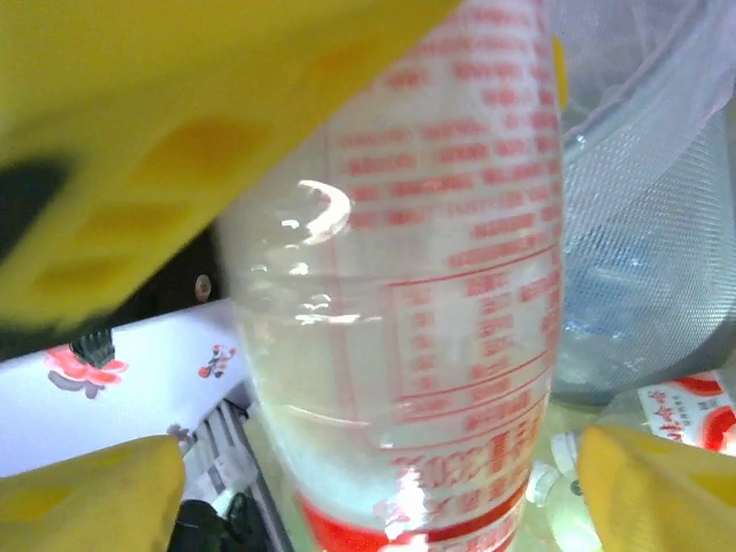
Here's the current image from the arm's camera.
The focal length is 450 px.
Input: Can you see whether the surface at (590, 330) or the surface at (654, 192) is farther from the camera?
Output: the surface at (590, 330)
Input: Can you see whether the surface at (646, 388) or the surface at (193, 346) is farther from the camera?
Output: the surface at (193, 346)
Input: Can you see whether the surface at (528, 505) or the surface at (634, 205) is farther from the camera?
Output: the surface at (528, 505)
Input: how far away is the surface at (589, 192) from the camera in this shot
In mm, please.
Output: 191 millimetres
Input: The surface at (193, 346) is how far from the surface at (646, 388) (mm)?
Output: 616 millimetres
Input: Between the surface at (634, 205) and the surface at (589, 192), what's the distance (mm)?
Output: 37 millimetres
